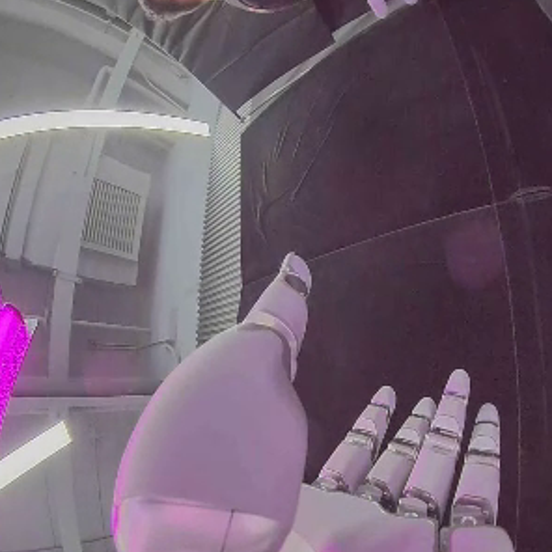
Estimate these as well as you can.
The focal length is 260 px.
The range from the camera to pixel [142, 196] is 2.021 m.
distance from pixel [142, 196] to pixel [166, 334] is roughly 0.953 m
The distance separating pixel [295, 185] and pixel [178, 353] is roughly 1.446 m.
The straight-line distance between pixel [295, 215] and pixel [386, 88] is 0.511 m.
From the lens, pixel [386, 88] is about 0.756 m away.
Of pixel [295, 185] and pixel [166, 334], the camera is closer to pixel [295, 185].
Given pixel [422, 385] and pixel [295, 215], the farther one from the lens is pixel [295, 215].
